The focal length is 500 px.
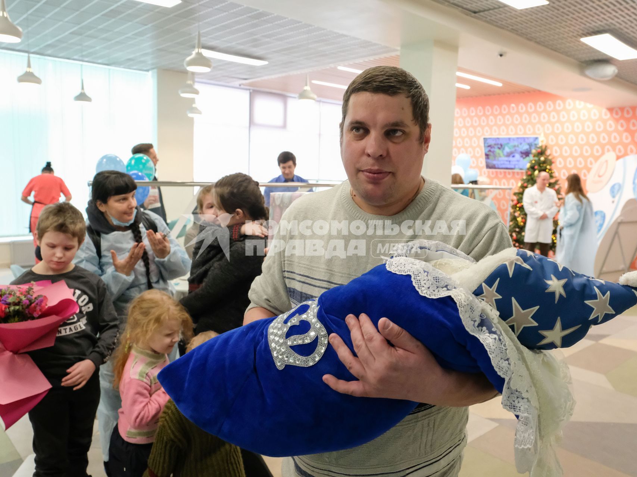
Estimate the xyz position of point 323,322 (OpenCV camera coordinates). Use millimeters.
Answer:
(9, 152, 894)

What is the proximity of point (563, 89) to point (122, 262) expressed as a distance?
7670 mm

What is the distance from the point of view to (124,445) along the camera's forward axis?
6.16 feet

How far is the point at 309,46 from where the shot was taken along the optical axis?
24.1 feet

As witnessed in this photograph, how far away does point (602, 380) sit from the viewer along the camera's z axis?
3.93 m

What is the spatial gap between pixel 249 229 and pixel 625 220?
577cm

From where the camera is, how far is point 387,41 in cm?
535

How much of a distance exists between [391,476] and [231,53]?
26.0 ft

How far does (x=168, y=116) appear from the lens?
9.20 metres

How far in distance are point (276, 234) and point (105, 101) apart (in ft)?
30.2

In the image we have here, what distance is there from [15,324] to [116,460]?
2.11ft

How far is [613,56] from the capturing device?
6.21m

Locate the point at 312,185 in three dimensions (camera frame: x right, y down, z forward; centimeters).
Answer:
(-4, -36, 341)

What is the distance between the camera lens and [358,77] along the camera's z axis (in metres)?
1.09

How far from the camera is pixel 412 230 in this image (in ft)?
3.67

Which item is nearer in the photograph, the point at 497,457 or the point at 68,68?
the point at 497,457

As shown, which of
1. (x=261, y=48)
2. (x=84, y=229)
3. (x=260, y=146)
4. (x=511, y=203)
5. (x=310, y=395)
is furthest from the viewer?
(x=260, y=146)

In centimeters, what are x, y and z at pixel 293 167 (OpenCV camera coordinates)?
(-29, -85, 593)

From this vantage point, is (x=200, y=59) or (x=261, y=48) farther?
(x=261, y=48)

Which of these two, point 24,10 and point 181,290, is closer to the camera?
point 181,290

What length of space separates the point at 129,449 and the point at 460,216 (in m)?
1.53

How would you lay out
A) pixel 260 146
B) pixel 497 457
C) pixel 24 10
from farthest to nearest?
pixel 260 146
pixel 24 10
pixel 497 457

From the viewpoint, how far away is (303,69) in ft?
29.8
